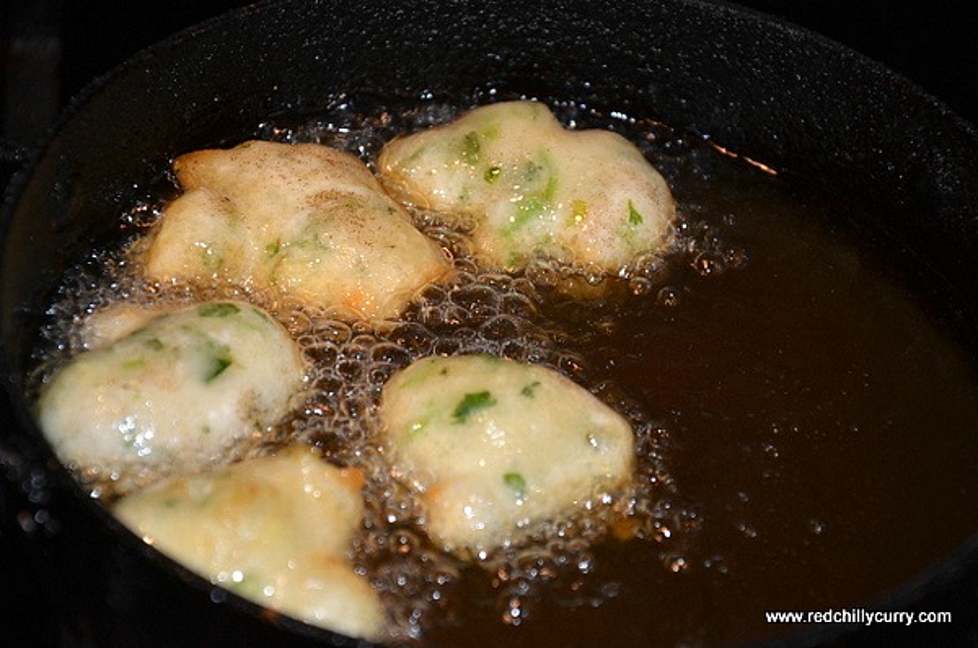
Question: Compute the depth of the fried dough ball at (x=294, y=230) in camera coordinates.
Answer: Roughly 40.4 centimeters

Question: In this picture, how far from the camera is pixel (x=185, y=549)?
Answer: Roughly 33.9 centimeters

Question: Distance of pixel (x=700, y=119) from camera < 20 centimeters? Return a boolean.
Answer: False

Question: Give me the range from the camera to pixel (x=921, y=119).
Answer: Roughly 43.7 centimeters

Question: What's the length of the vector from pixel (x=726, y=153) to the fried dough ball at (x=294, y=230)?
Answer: Roughly 12.1 centimeters

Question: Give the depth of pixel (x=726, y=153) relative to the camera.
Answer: Roughly 46.9 centimeters

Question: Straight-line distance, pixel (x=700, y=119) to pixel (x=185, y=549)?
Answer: Roughly 19.3 centimeters

